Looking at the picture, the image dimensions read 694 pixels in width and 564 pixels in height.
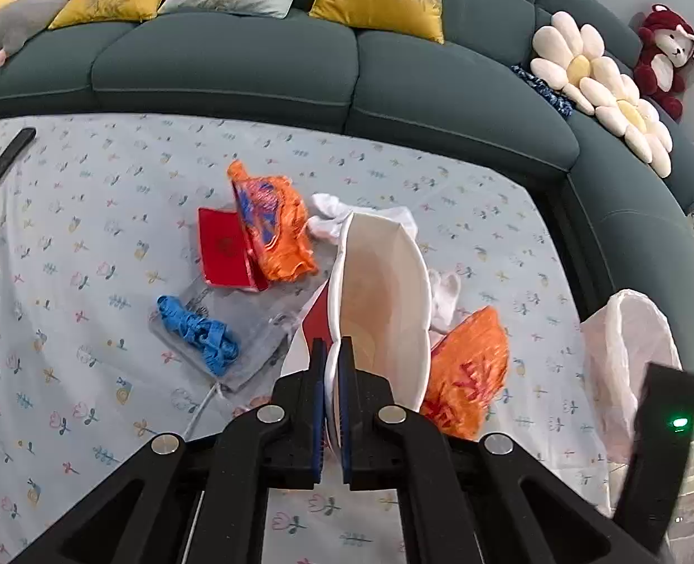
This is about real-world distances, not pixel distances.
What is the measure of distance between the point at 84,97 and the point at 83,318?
0.799 metres

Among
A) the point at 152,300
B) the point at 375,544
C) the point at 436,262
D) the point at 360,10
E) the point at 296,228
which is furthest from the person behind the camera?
the point at 360,10

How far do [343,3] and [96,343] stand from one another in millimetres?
1100

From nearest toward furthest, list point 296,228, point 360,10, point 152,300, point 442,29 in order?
point 152,300, point 296,228, point 360,10, point 442,29

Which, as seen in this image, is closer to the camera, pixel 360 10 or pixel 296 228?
pixel 296 228

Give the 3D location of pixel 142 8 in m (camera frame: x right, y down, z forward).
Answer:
(-0.633, -0.844, 0.667)

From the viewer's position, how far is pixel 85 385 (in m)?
0.211

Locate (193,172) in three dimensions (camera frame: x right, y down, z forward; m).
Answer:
(-0.177, -0.124, 0.353)

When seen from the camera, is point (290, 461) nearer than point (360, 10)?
Yes

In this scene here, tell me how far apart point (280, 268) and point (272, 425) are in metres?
0.198

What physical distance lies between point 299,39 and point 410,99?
33.2 cm

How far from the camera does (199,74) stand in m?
0.645

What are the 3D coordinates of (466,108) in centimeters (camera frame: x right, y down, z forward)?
(30.5, -42.8, 74.6)

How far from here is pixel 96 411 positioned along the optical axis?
0.205 m

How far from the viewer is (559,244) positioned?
101.9 cm

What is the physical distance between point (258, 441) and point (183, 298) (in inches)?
9.37

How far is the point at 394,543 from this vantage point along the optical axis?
0.208 metres

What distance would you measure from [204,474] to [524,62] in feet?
4.972

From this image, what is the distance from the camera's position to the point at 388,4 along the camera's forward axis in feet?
2.616

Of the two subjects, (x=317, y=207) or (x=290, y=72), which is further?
(x=290, y=72)

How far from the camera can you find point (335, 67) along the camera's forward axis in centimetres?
70.2

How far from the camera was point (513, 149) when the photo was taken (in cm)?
80.2

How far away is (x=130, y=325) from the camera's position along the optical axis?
250 millimetres
